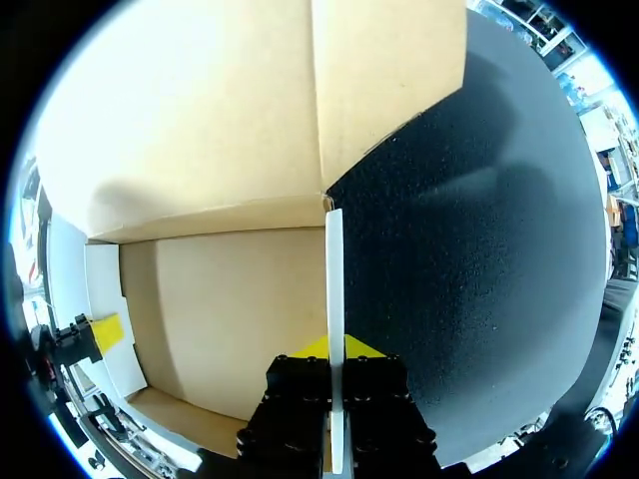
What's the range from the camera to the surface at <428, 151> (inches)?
4.2 inches
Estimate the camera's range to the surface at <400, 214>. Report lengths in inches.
4.3 inches
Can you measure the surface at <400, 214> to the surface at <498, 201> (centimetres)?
7.7 centimetres
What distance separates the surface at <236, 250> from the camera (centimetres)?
13.0 centimetres
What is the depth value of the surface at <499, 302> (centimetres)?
10.9 centimetres
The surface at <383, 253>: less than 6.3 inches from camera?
yes
